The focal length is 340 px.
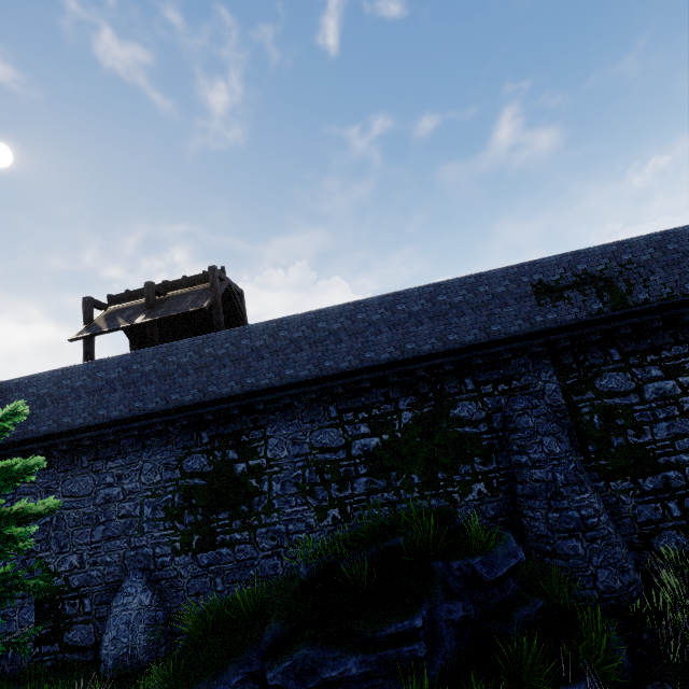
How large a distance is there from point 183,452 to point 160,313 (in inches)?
225

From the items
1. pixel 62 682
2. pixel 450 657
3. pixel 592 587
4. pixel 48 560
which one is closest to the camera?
pixel 450 657

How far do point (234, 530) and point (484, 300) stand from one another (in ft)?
39.7

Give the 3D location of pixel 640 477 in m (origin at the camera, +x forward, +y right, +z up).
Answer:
(11.00, 9.44, -4.25)

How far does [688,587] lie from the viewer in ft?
30.2

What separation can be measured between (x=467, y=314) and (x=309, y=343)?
5808 millimetres

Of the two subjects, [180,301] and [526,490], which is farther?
[180,301]

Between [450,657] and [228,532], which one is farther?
[228,532]

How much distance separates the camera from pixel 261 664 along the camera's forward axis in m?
6.32

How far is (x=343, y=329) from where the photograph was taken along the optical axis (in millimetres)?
12742

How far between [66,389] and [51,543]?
5.76 m

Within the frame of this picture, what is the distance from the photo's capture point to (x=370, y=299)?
506 inches

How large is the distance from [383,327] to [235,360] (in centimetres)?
572

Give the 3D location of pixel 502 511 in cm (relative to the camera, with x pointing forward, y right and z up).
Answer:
(1130, 517, -549)

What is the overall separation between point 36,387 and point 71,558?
672cm

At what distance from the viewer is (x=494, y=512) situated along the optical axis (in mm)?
11312

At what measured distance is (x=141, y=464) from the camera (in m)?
13.2

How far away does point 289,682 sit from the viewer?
5.89 m

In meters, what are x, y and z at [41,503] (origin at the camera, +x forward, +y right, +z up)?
(7.69, -6.77, -3.55)

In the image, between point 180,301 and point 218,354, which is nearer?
point 218,354

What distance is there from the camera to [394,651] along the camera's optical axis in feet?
19.4

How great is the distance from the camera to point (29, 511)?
702 cm

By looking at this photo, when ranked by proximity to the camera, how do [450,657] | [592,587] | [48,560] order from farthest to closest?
[48,560]
[592,587]
[450,657]
